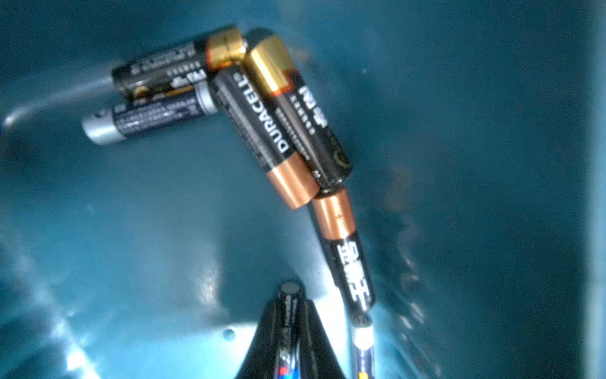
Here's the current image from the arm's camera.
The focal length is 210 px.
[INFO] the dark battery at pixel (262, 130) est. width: 0.5 in.
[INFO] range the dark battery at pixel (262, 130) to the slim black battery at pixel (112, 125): 2.0 in.
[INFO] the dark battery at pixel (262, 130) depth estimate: 2.7 in.
